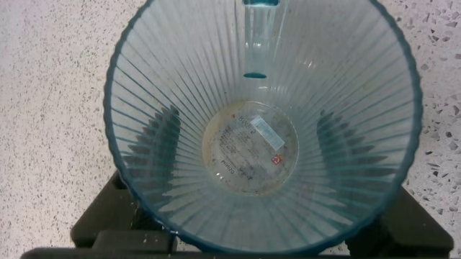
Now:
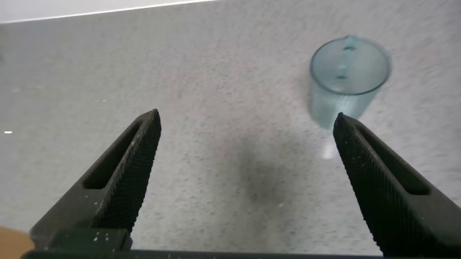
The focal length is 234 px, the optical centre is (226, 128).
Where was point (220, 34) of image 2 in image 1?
out of view
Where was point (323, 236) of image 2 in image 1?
out of view
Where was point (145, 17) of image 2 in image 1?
out of view
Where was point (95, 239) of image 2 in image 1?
on the gripper
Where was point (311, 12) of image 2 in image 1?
out of view
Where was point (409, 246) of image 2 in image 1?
on the gripper
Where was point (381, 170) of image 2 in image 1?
on the gripper
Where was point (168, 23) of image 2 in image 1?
out of view
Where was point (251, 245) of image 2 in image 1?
out of view
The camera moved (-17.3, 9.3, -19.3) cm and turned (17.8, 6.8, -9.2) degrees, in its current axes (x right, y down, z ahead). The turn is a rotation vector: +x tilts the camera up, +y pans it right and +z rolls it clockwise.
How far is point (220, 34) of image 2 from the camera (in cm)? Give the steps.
Same point in image 1: out of view, so can't triangulate
Depth by eye ≈ 49.7 cm
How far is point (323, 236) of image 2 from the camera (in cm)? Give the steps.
Same point in image 1: out of view, so can't triangulate
Depth by eye ≈ 28.9 cm
